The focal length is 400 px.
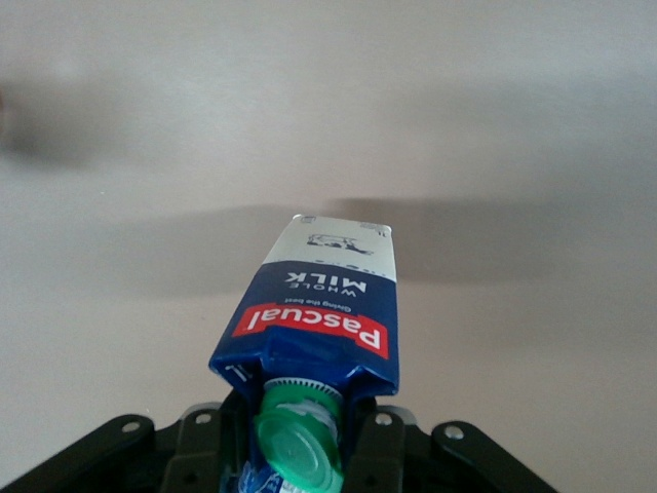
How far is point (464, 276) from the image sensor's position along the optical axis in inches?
15.45

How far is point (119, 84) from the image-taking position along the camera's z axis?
1.146 feet

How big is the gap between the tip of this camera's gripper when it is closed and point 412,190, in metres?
0.249

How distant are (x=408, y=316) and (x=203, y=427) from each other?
32.3cm

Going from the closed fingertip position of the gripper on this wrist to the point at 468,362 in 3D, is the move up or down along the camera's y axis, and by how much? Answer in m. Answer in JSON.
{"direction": "down", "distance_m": 0.057}

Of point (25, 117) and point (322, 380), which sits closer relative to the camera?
point (322, 380)

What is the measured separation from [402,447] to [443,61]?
1.032 feet

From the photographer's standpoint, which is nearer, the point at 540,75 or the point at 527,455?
the point at 540,75

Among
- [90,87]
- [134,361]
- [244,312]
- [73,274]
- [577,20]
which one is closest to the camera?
[244,312]

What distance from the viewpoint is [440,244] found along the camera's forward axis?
382 mm

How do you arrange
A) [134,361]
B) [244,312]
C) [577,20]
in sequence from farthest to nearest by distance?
1. [134,361]
2. [577,20]
3. [244,312]

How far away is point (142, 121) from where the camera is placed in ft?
1.178

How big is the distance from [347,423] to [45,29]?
407 millimetres

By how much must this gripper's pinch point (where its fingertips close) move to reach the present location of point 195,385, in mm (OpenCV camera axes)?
(-148, 94, 296)

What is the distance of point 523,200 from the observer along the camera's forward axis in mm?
363

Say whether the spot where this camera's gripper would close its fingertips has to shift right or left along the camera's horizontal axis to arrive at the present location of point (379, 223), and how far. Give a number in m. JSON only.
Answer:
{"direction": "right", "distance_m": 0.056}

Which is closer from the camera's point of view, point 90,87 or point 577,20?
point 577,20

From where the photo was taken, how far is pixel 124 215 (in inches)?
15.43

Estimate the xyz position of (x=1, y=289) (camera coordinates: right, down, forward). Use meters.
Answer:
(-0.360, 0.042, 0.430)

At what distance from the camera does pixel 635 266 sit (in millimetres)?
378

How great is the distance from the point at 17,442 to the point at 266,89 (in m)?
0.543

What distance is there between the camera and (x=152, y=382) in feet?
1.519

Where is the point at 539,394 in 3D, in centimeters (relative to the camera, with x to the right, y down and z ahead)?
(22.9, 15.9, 43.5)

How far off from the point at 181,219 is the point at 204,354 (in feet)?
0.516

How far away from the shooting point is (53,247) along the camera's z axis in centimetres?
40.9

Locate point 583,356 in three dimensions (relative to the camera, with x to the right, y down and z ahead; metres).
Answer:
(0.265, 0.112, 0.416)

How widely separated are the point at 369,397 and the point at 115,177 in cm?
35.2
